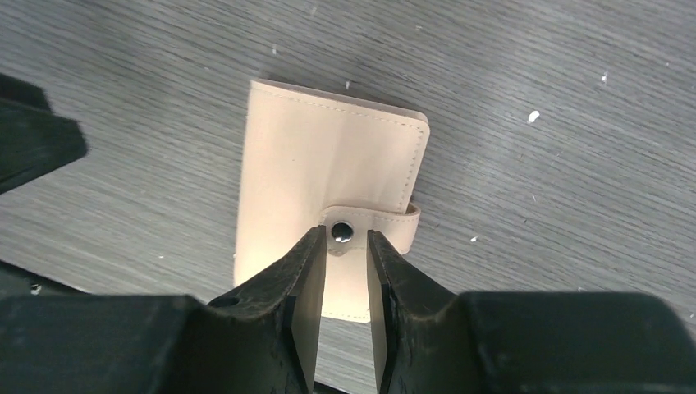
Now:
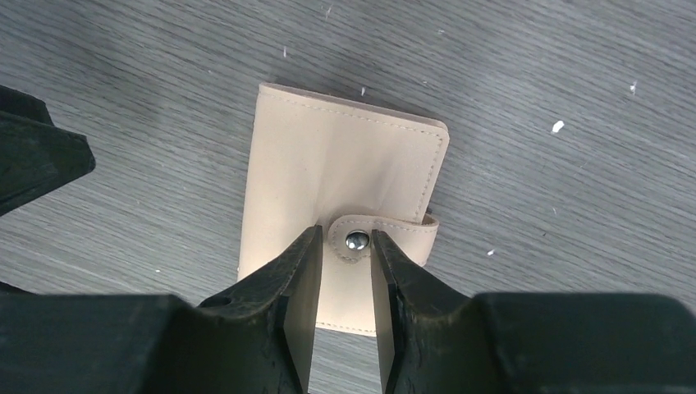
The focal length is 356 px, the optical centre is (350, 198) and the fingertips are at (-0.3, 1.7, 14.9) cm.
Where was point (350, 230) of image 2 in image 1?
[334, 220]
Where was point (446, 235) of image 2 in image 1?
[430, 222]
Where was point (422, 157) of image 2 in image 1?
[403, 149]
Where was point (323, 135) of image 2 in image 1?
[309, 125]
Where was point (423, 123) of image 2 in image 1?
[403, 116]
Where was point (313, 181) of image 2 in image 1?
[303, 173]
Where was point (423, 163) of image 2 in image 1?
[405, 155]
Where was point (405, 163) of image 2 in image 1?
[388, 155]
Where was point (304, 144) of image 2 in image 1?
[292, 134]
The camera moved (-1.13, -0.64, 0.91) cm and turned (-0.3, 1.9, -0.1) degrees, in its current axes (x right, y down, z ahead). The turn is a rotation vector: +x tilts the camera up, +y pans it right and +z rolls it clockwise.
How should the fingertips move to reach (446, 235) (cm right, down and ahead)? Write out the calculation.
Same point in image 1: (430, 222)
Lens distortion: small
Corrected for the turn = (430, 222) rotated by (0.3, -1.9, 0.1) degrees = (418, 220)
Shift in x = 418 - 446 = -28 px
Pixels from centre = 418 - 350 = 68 px
Depth = (focal length × move right - pixels from centre × move ahead) / shift = (356 × (-1.13) - 68 × 0.91) / (-28) = (-402.28 - 61.88) / (-28) = -464.16 / (-28) = 16.6 cm
Right of the camera = (x - centre x) × depth / focal length = (446 - 350) × 16.6 / 356 = 4.5 cm
Down from the camera = (y - centre y) × depth / focal length = (235 - 198) × 16.6 / 356 = 1.7 cm
From the fingertips = (right, down, depth) - fingertips = (4.5, 1.7, 16.6) - (-0.3, 1.7, 14.9) = (4.8, 0.0, 1.7) cm
Would closing now pinch that exact spot? maybe
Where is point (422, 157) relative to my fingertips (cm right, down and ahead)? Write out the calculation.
Same point in image 1: (403, 149)
Lens distortion: small
Corrected for the turn = (403, 149) rotated by (0.3, -1.9, 0.1) degrees = (391, 147)
Shift in x = 391 - 422 = -31 px
Pixels from centre = 391 - 350 = 41 px
Depth = (focal length × move right - pixels from centre × move ahead) / shift = (356 × (-1.13) - 41 × 0.91) / (-31) = (-402.28 - 37.31) / (-31) = -439.59 / (-31) = 14.2 cm
Right of the camera = (x - centre x) × depth / focal length = (422 - 350) × 14.2 / 356 = 2.9 cm
Down from the camera = (y - centre y) × depth / focal length = (157 - 198) × 14.2 / 356 = -1.6 cm
From the fingertips = (right, down, depth) - fingertips = (2.9, -1.6, 14.2) - (-0.3, 1.7, 14.9) = (3.2, -3.3, -0.7) cm
Would closing now pinch that exact spot? no
